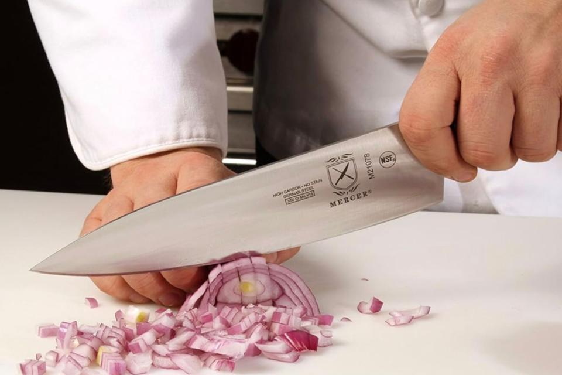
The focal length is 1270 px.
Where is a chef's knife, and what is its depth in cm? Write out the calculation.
Position in the image: (263, 209)
Endpoints: (34, 270), (441, 177)
Apparent span = √((441 - 34)² + (270 - 177)²) = 417 px
True span ≈ 20.2 cm
Distance from the camera = focal length × true span / apparent span = 1270 × 20.2 / 417 = 61.5 cm
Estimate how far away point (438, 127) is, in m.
0.595
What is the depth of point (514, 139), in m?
0.608
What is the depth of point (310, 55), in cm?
80.2
